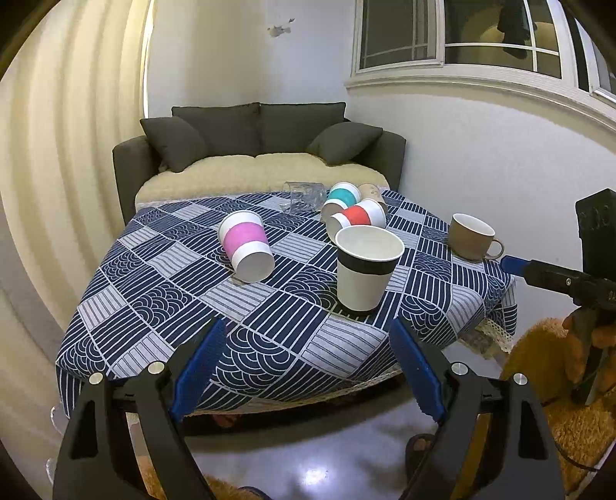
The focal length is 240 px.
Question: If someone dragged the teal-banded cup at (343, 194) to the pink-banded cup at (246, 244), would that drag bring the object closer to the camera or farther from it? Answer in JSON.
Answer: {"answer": "closer"}

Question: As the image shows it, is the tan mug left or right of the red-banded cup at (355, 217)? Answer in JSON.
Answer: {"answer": "right"}

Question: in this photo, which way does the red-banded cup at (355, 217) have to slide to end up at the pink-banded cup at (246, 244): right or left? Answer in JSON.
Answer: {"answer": "left"}

